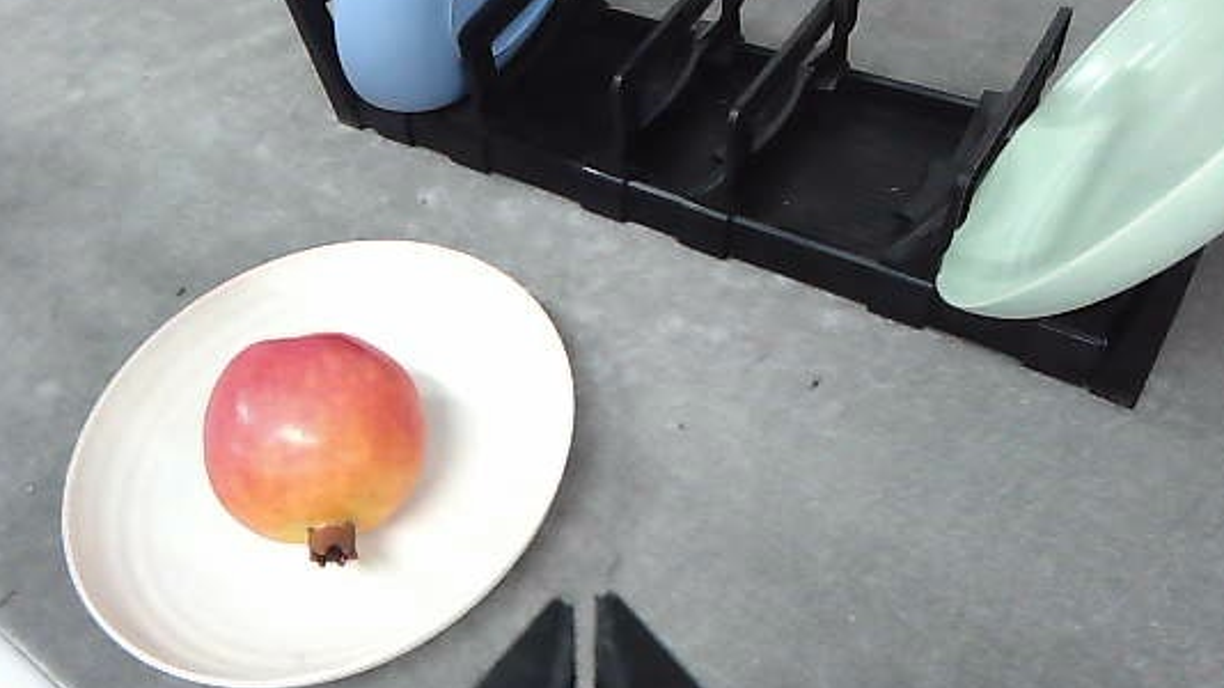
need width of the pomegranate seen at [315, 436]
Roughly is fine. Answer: about 3 inches
